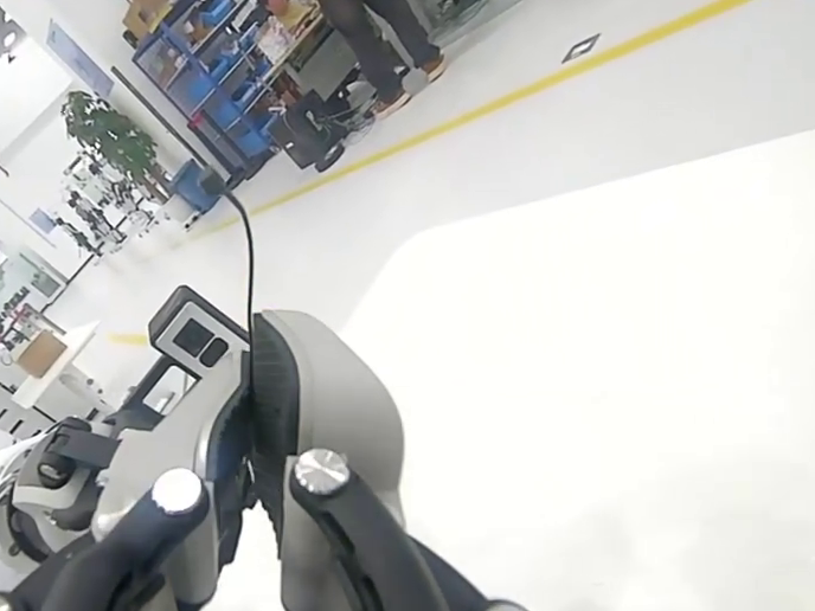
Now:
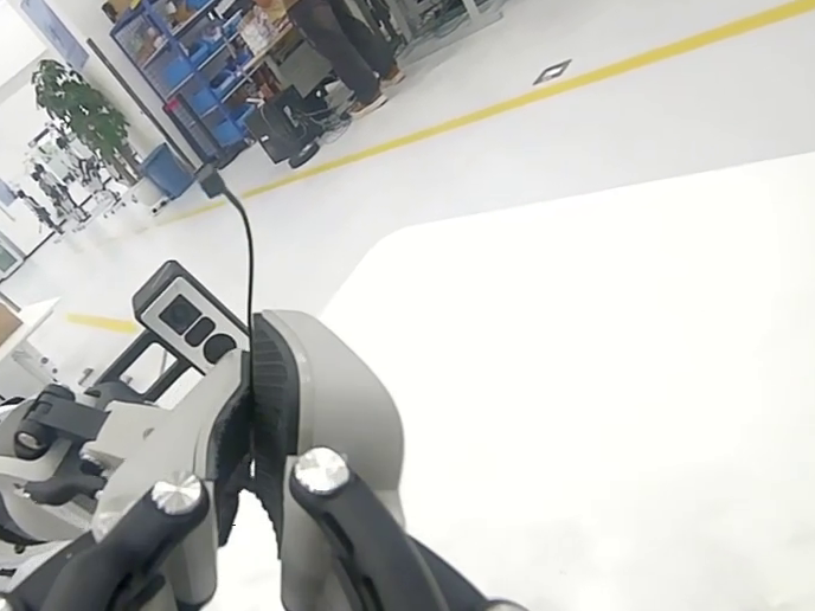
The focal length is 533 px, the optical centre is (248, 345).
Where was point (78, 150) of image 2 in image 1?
[110, 175]
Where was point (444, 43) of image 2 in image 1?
[466, 29]
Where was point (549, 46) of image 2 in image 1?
[575, 22]
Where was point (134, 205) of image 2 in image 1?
[167, 222]
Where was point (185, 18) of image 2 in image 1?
[203, 35]
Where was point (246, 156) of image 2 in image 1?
[273, 164]
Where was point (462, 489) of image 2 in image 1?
[494, 498]
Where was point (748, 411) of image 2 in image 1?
[790, 405]
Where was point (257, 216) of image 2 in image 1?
[288, 222]
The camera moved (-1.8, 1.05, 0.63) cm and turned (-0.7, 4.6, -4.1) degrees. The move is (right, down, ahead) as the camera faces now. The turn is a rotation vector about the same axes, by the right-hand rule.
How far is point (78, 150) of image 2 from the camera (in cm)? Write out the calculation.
In image 1: (110, 175)
Lens distortion: small
With the camera's turn undone = (110, 175) rotated by (0.7, -4.6, 4.1) degrees = (76, 152)
Parallax in x = 76 - 78 = -2 px, too small to triangulate
Depth ≈ 559.9 cm
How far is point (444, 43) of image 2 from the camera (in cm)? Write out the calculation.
In image 1: (466, 29)
Lens distortion: small
With the camera's turn undone = (466, 29) rotated by (0.7, -4.6, 4.1) degrees = (440, 45)
Parallax in x = 440 - 444 = -4 px, too small to triangulate
Depth ≈ 349.6 cm
